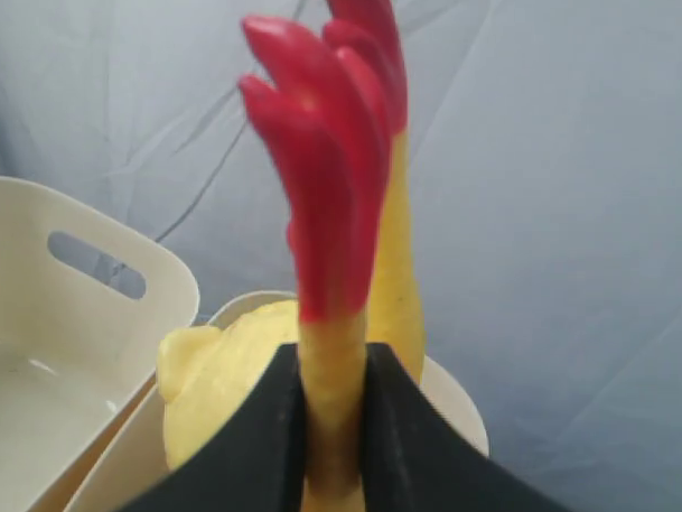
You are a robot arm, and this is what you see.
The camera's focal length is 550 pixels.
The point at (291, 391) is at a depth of 3.7 inches.
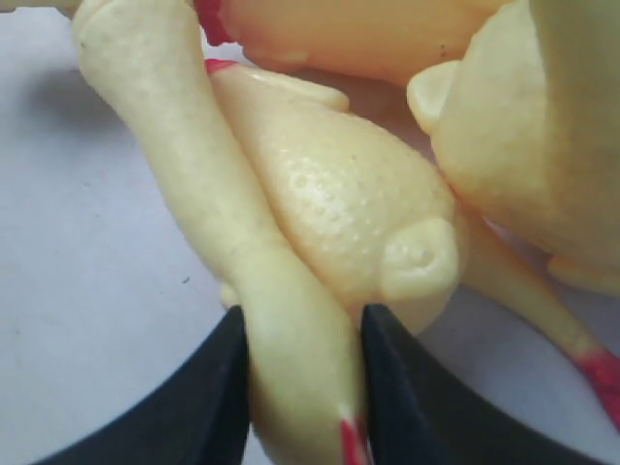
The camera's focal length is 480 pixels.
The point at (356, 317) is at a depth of 5.2 inches.
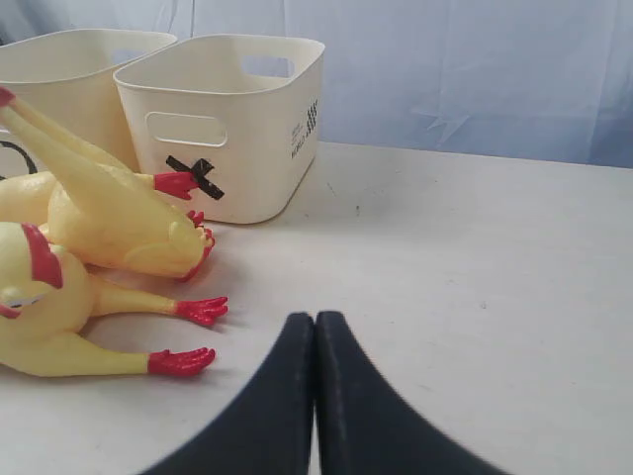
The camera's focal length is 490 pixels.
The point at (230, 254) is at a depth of 18.1 inches.
